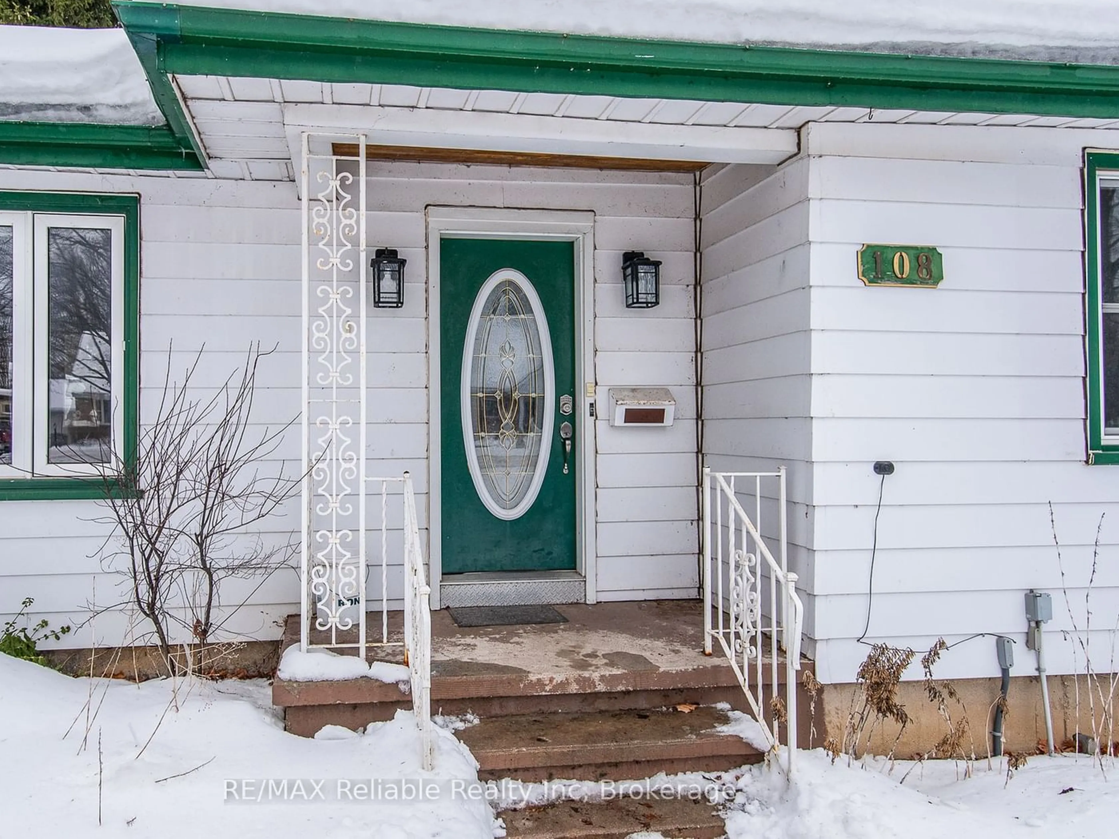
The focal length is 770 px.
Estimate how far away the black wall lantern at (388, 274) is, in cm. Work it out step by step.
Edge pixels: (388, 248), (387, 308)
Actual span ≈ 32.5 cm
Span in pixels = √((388 - 387)² + (308 - 248)²) = 60 px
Depth = focal length · actual span / span in pixels = 770 · 32.5 / 60 = 417.1 cm
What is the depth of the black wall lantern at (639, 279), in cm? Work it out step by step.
Edge pixels: (641, 251), (641, 308)
Actual span ≈ 31.9 cm
Span in pixels = 308 - 251 = 57 px
Depth = focal length · actual span / span in pixels = 770 · 31.9 / 57 = 430.9 cm
